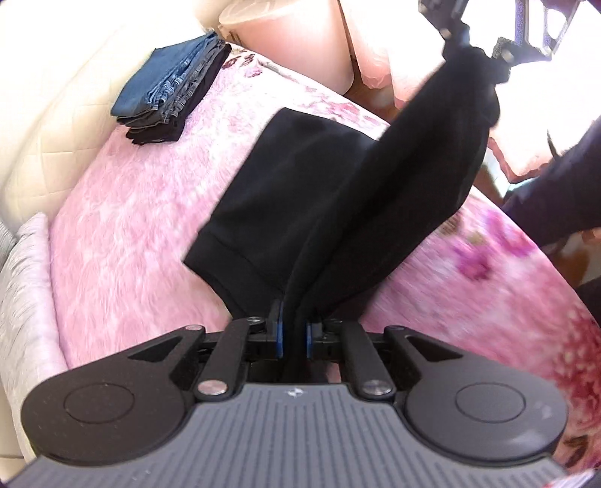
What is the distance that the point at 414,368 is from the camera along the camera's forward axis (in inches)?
2.72

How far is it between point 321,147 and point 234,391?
297 millimetres

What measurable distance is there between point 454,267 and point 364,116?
239 millimetres

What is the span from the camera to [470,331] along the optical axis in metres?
0.253

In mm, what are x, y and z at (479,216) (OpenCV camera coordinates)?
(216, -39, 279)

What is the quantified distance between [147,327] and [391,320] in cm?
36.2

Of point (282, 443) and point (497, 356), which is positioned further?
point (497, 356)

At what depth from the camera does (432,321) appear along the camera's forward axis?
27.0 centimetres

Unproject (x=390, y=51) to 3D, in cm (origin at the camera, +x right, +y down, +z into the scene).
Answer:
(32.5, -69.4, 76.0)

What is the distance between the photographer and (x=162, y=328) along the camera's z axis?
1.235 feet

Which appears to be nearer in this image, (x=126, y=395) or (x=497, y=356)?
(x=126, y=395)

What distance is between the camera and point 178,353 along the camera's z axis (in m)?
0.076

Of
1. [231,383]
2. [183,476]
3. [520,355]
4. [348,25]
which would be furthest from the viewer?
[348,25]

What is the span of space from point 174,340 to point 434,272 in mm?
277

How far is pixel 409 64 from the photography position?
746 millimetres

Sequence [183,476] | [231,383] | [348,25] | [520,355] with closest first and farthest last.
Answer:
1. [183,476]
2. [231,383]
3. [520,355]
4. [348,25]

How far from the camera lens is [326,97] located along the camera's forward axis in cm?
38.7

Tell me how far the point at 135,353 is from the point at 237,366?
0.035 metres

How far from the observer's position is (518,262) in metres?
0.249

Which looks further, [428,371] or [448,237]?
[448,237]

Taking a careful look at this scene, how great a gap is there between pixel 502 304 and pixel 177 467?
1.073ft

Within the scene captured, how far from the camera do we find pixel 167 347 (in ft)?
0.276

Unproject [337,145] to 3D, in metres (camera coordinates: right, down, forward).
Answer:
(0.046, -0.121, 0.307)
